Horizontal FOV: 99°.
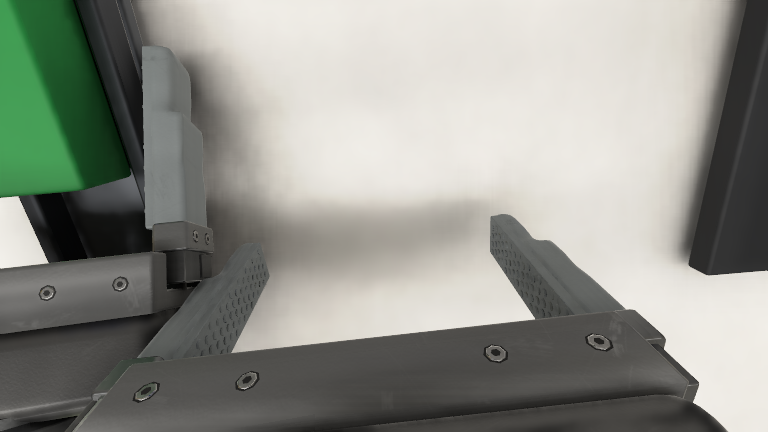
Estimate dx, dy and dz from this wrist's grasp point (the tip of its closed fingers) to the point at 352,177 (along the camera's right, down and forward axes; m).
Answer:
(-0.013, -0.036, 0.014)

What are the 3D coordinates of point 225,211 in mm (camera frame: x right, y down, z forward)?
(-87, -2, 182)

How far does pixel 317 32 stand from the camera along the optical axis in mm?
155

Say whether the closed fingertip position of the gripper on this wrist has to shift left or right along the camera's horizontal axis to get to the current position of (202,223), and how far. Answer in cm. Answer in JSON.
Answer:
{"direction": "left", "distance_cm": 7.3}

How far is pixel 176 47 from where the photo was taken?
0.16m

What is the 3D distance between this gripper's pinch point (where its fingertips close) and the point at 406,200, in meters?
0.03

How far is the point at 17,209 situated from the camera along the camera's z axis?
180 mm

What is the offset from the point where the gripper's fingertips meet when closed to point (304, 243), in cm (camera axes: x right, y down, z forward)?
(-4.2, 0.1, 2.5)

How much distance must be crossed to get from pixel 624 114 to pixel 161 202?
0.704ft

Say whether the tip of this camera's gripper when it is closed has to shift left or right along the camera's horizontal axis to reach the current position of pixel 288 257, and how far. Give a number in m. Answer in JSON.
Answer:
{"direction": "left", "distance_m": 0.052}

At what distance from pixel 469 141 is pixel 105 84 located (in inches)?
6.36

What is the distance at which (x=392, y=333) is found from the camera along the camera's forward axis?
20.9 cm

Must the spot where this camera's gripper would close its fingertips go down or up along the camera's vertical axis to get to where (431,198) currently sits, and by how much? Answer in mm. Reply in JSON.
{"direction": "up", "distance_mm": 25}

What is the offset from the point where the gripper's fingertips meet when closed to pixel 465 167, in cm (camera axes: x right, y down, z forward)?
(4.6, -4.1, 1.3)

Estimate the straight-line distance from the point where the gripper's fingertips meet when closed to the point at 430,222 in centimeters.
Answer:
3.9

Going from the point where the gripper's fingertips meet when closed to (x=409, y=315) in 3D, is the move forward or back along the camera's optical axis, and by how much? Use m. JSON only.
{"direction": "forward", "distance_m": 0.042}

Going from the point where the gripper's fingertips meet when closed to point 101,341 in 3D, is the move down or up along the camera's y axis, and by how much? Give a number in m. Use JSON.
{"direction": "down", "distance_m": 0.024}

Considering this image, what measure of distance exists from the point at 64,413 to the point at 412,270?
0.15 m

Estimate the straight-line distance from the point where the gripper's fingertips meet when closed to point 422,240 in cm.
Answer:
3.6

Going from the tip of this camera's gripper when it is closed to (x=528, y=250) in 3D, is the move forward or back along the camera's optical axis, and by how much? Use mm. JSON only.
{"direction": "back", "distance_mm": 37}
